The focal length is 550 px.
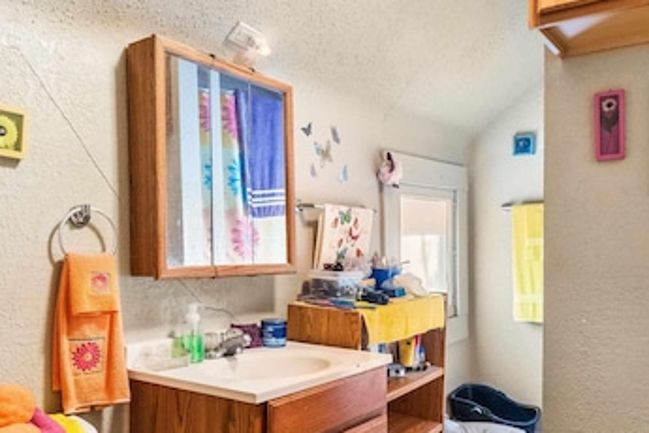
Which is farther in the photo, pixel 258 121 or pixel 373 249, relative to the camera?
pixel 373 249

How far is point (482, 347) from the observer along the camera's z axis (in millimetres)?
3616

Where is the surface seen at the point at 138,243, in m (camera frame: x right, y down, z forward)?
(-0.55, 0.09, 1.74)

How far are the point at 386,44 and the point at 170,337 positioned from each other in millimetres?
1448

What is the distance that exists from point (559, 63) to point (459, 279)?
1.98m

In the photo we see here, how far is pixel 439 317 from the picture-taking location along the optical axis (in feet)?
8.47

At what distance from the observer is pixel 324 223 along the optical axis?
2383mm

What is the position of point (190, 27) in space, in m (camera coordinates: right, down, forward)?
(-0.41, -0.59, 1.86)

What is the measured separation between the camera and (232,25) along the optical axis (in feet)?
6.34

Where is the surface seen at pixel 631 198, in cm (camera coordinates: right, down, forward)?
(95, -6, 163)

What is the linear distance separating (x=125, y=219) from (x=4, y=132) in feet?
1.27

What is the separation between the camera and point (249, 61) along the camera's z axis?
2.03 meters

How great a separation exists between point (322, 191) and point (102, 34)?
1055 millimetres

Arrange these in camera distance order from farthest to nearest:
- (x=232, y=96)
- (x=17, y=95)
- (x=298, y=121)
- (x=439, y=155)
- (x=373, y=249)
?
1. (x=439, y=155)
2. (x=373, y=249)
3. (x=298, y=121)
4. (x=232, y=96)
5. (x=17, y=95)

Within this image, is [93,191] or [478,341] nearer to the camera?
[93,191]

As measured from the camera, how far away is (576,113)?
1.75 meters

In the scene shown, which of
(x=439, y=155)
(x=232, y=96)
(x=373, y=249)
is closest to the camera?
(x=232, y=96)

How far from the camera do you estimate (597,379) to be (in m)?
1.65

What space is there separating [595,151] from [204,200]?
1264 millimetres

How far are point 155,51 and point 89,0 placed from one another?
20 centimetres

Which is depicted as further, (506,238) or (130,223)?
(506,238)

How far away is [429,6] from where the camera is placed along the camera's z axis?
7.43 ft

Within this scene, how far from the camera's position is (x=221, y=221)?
1.90 m
